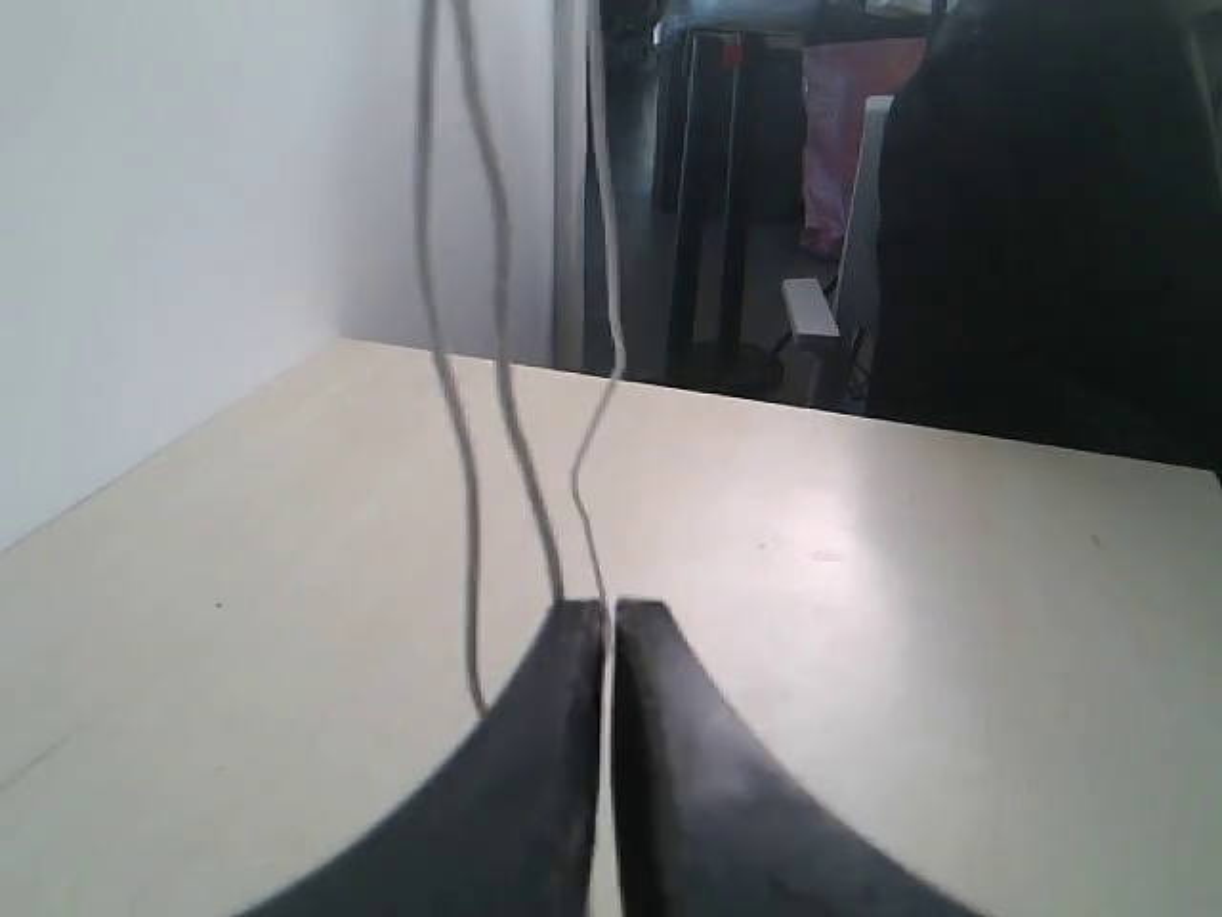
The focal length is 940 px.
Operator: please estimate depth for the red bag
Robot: 311.5 centimeters
